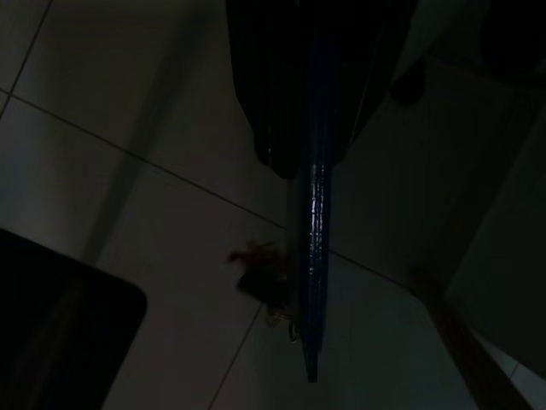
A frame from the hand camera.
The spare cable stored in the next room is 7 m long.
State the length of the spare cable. 7 m
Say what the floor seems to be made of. The floor seems to be made of pale tiles.
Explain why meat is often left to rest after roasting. Resting helps the meat hold on to its juices when it is cut.
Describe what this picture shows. A dim view from above shows a black gripper and a long, shiny dark blue object over a pale tiled floor, with a small reddish and dark item below and a black rounded-corner shape at the left.
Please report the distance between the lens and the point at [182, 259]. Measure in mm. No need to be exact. 686 millimetres.
